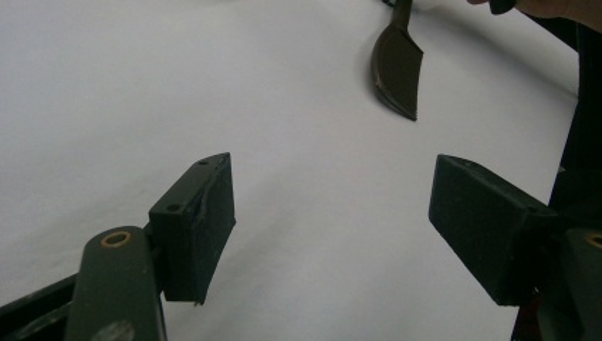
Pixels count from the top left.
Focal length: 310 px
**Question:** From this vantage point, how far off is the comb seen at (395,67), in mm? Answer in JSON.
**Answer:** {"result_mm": 264}

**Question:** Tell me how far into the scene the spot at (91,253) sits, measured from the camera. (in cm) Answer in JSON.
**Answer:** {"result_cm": 6.2}

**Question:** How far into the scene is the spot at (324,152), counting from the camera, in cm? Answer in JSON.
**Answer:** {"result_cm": 19.7}

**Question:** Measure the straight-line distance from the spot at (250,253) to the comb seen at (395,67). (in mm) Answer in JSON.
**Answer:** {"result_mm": 203}

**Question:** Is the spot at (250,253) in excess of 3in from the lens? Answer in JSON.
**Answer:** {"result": true}

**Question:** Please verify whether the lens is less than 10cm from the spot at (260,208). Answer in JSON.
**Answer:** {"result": false}

